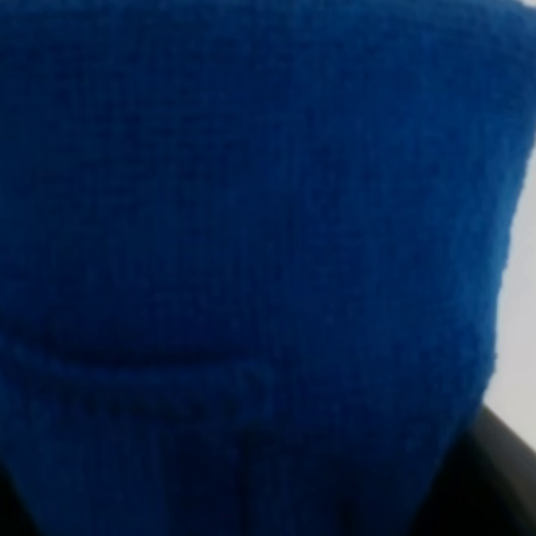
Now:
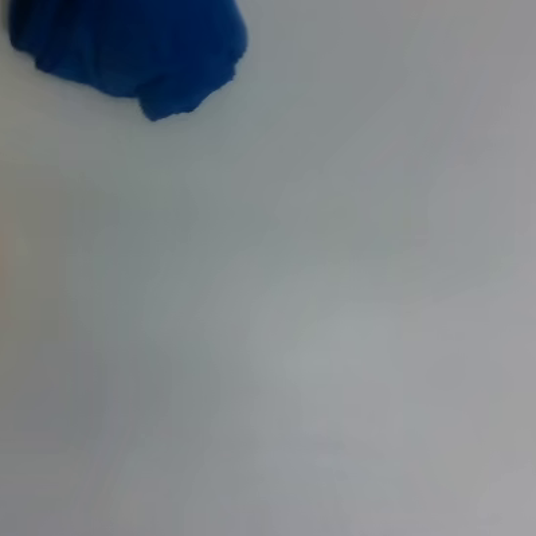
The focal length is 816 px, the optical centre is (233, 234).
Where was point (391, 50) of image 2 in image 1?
out of view
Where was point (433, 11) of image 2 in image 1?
out of view
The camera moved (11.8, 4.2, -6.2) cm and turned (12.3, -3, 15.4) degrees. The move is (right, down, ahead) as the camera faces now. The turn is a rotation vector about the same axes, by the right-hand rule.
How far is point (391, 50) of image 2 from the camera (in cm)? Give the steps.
Match in image 1: out of view, so can't triangulate
Estimated depth ≈ 34.6 cm
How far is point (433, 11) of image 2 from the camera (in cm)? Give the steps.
Match in image 1: out of view, so can't triangulate
Estimated depth ≈ 34.6 cm
